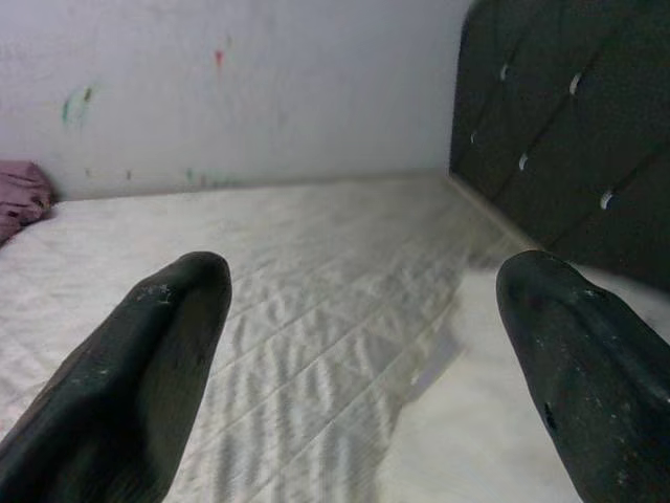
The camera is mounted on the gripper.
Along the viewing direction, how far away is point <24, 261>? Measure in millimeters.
~949 mm

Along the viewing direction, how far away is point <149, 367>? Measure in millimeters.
~62 mm

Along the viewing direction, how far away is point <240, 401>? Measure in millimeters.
~588 mm

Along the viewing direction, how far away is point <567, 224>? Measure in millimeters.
~804 mm

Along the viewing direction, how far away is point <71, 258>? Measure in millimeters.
~955 mm

